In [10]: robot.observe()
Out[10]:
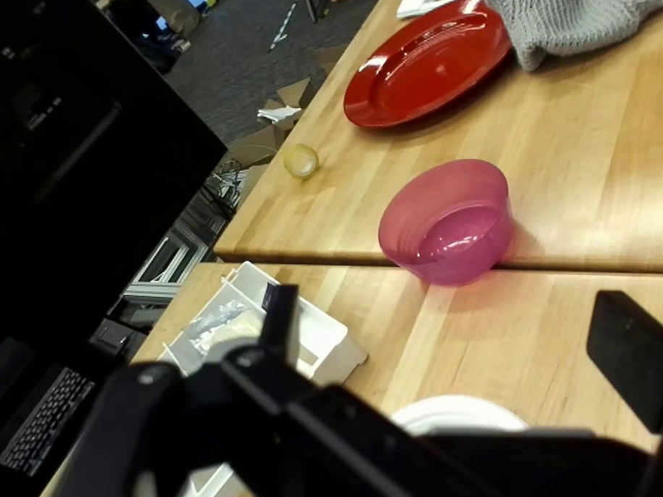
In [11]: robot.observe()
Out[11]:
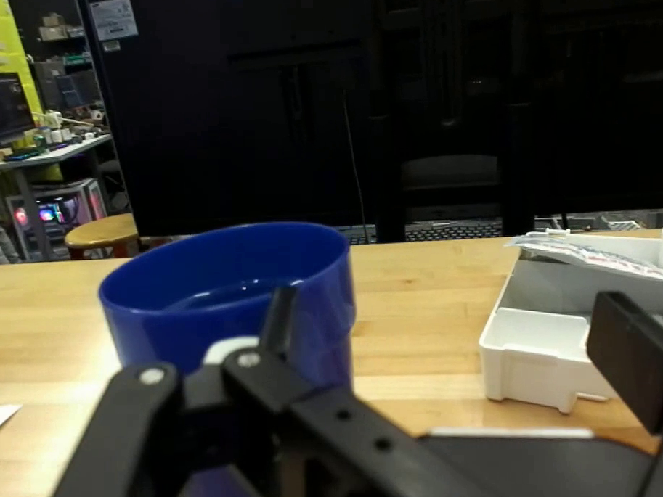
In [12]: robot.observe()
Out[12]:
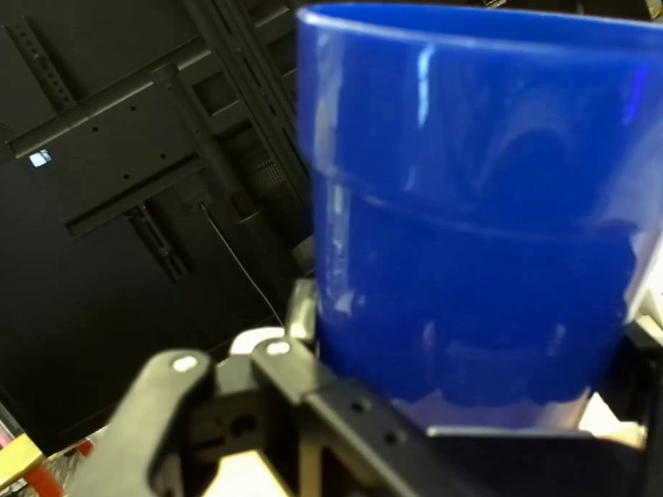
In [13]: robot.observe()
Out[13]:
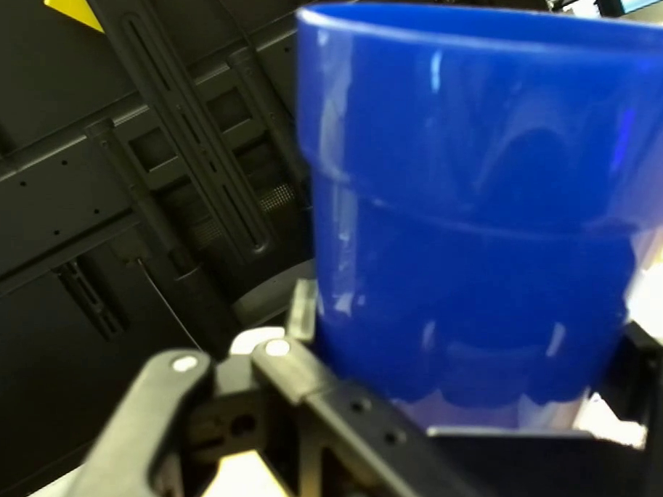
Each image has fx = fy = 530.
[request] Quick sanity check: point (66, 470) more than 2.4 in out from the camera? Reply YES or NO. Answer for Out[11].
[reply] YES
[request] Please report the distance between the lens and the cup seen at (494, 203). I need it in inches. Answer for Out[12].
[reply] 3.4 in, roughly.
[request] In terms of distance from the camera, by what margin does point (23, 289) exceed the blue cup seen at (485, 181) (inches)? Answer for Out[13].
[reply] Point (23, 289) is 34.8 in farther back.
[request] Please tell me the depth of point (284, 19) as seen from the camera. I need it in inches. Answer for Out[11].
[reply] 41.6 in from the camera.
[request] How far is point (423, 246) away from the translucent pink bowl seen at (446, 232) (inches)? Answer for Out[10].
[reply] Approximately 1.0 in.
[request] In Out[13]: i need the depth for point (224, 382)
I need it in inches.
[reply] About 4.5 in.
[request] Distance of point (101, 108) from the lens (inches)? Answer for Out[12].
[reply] Roughly 37.3 in from the viewpoint.
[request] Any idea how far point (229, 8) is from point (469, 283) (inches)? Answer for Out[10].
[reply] 258.1 in or so.
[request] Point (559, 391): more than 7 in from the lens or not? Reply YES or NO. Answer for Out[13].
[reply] NO
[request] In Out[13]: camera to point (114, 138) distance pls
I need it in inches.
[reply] 35.5 in.
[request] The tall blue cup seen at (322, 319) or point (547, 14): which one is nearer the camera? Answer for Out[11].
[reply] Should be the tall blue cup seen at (322, 319).
